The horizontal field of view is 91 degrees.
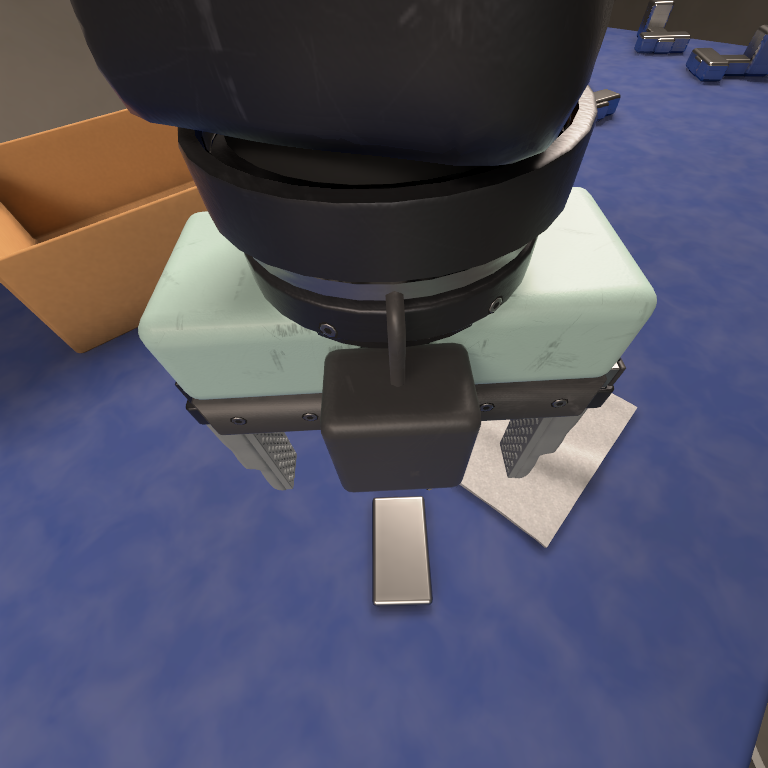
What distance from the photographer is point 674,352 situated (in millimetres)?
450

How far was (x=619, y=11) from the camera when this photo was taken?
235.8 cm

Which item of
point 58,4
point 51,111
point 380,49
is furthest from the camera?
point 51,111

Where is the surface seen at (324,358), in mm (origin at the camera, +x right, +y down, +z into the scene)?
(-14, -6, 85)

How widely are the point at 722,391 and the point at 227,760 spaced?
22.32 inches

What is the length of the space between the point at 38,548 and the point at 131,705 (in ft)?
0.57

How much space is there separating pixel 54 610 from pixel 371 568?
270 millimetres

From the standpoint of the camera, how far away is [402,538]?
13.06 inches

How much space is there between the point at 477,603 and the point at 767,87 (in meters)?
1.38

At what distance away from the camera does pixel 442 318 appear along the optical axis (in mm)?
67

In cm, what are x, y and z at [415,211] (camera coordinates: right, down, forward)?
(0.4, -2.1, 4.6)

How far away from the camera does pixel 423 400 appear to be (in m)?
0.07

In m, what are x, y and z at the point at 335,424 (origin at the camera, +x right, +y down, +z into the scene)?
(-0.009, 0.008, 0.071)

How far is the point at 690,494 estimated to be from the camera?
35.1 centimetres

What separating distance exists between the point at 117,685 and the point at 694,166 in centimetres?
109.8

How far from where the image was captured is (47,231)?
0.65m

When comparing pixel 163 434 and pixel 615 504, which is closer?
pixel 615 504

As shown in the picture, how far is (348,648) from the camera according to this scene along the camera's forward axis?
0.29 meters

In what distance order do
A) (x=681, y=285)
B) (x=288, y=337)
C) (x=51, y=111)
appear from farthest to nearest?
1. (x=51, y=111)
2. (x=681, y=285)
3. (x=288, y=337)

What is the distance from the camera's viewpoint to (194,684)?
0.28 m

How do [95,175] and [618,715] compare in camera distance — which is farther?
[95,175]

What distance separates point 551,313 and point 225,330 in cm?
6.8

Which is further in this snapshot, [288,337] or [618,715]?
[618,715]
